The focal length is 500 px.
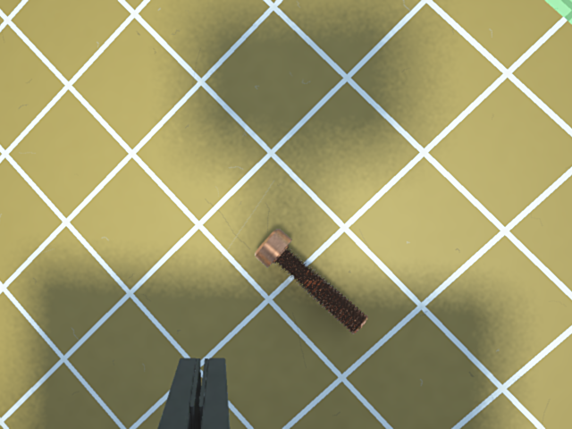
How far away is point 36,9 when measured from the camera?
178 mm

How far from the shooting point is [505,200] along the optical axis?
0.164 meters

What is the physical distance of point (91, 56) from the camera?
0.578 ft

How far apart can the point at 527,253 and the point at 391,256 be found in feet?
0.138

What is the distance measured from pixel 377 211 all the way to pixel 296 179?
2.9 cm

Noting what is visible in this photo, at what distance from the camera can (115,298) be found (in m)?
0.175

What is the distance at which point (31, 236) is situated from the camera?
0.178 m

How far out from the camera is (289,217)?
6.69 inches

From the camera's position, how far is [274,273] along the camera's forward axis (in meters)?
0.170

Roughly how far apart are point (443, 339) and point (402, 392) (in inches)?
0.88

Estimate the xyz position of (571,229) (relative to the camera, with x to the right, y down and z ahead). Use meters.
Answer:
(0.089, 0.005, 0.162)

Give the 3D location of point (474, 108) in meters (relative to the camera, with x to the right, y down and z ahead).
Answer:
(0.060, -0.034, 0.165)

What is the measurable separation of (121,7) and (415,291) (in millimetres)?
143

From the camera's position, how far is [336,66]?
0.553ft
